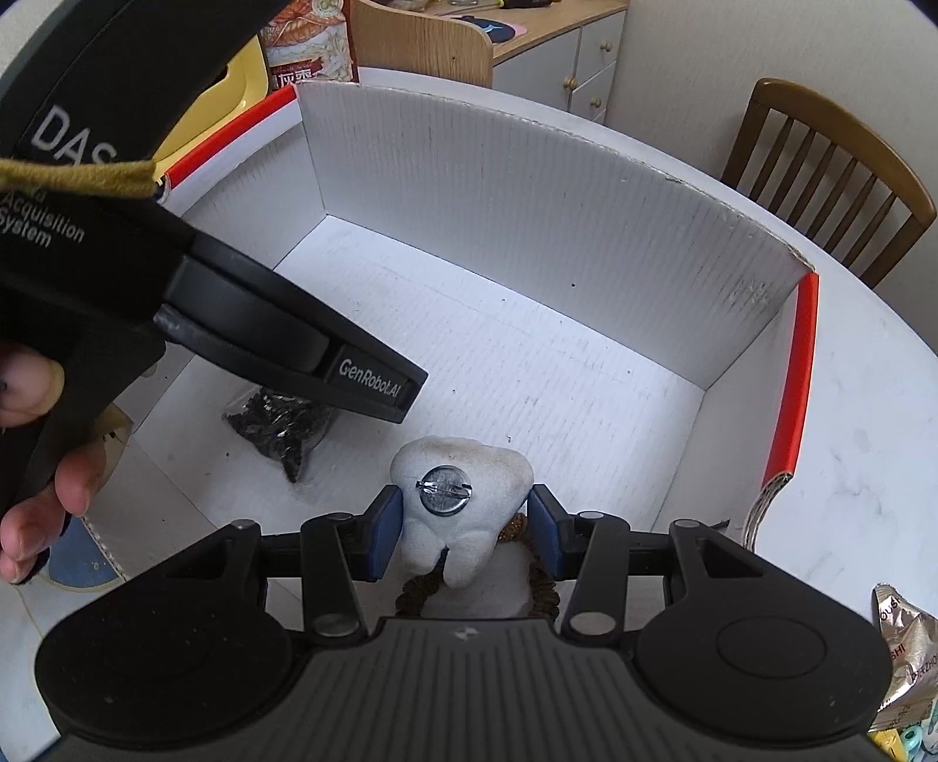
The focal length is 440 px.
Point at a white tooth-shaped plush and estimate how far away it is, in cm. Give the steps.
Pixel: (499, 475)
Edge pixels: (426, 572), (474, 440)
Apparent size = sqrt((474 - 426)^2 + (572 - 440)^2) = 140 px
True size: about 4.6 cm
Depth = focal length * true size / apparent size = 440 * 4.6 / 140 = 14.5 cm
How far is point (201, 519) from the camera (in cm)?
18.3
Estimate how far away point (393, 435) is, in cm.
21.4
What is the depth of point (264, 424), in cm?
19.2
